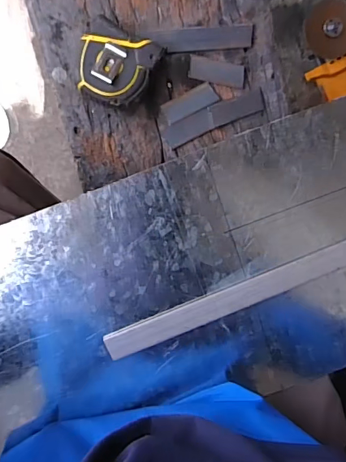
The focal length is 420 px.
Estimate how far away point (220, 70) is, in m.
0.45
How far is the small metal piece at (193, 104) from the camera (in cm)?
45.6
